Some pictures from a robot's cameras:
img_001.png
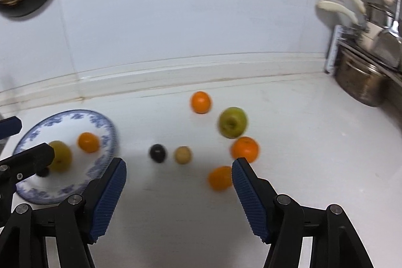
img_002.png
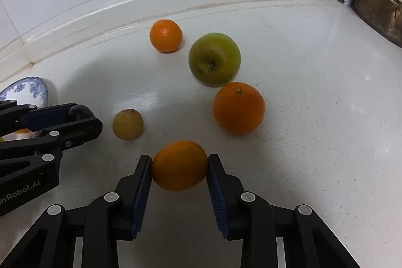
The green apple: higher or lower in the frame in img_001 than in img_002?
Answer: lower
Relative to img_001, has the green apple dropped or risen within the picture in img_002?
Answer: risen
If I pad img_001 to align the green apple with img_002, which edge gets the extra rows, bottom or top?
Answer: bottom
